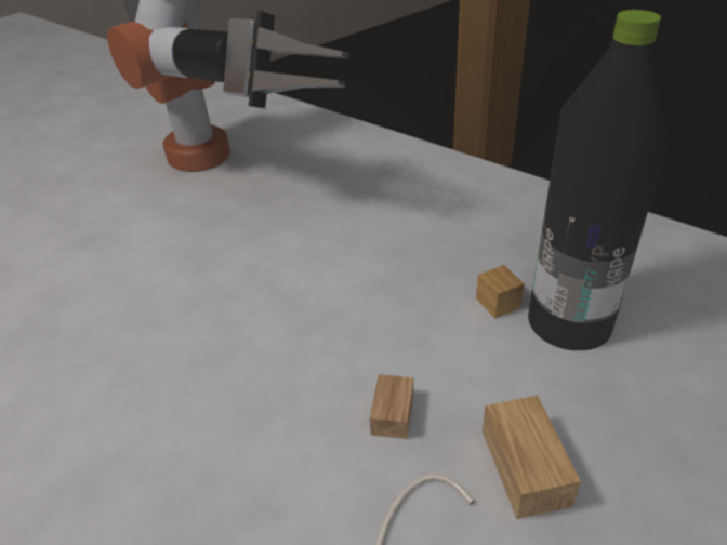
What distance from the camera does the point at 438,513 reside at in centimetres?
47.7

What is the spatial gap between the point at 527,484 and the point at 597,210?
0.23 m

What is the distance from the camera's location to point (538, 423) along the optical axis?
0.49 m

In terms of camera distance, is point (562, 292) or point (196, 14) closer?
point (562, 292)

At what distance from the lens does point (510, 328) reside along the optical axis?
0.63m

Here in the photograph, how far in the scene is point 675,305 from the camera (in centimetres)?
64.0

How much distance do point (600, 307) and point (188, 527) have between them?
406mm

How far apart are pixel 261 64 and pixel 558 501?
51.8 cm

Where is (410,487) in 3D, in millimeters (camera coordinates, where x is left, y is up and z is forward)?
(-39, -175, 491)

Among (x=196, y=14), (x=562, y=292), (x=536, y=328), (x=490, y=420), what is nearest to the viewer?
(x=490, y=420)

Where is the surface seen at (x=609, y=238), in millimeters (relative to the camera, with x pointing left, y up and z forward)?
(-211, 29, 509)

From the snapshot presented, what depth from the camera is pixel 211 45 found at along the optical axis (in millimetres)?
666

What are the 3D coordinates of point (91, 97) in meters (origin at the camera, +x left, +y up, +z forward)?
(0.503, 0.324, 1.148)

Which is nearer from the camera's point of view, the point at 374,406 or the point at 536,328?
the point at 374,406

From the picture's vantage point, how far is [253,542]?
0.47 m

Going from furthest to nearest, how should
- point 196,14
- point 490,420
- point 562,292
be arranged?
point 196,14 > point 562,292 > point 490,420

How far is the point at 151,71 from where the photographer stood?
73.7 centimetres

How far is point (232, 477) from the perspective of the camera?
0.52 m

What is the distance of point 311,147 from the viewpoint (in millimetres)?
958

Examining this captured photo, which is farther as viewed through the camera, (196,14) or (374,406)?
(196,14)

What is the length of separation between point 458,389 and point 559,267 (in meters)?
0.15

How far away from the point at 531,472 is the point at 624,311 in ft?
0.85

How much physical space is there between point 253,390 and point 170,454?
92 mm
